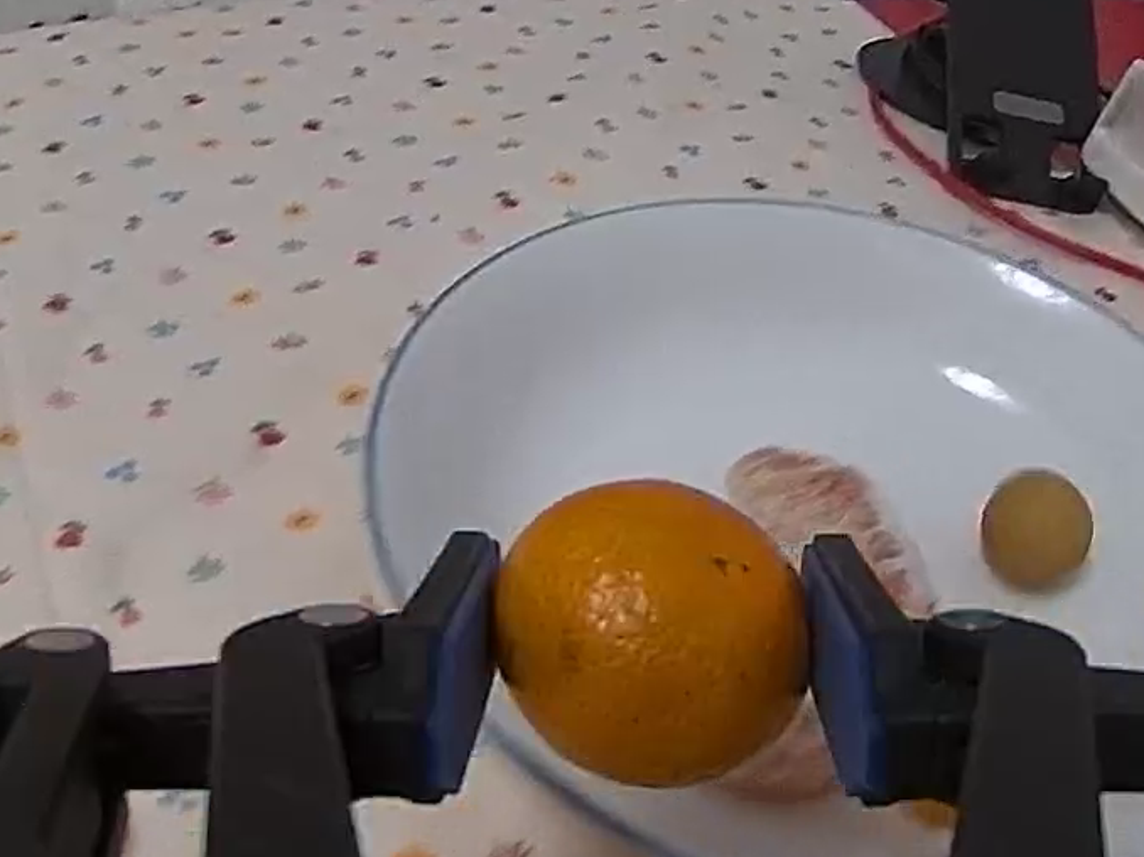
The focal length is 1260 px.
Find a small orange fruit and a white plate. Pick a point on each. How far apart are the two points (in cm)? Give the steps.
Small orange fruit: at (647, 611), depth ≈ 12.9 cm
White plate: at (655, 336), depth ≈ 31.3 cm
Difference in the image plane ≈ 1.9 cm
Depth difference = 31.3 − 12.9 = 18.4 cm
Straight-line distance = √(difference in the image plane² + depth difference²) = √(1.9² + 18.4²) = 18.5 cm
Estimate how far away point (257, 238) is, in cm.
35.3
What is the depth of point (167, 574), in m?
0.248
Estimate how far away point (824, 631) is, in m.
0.130
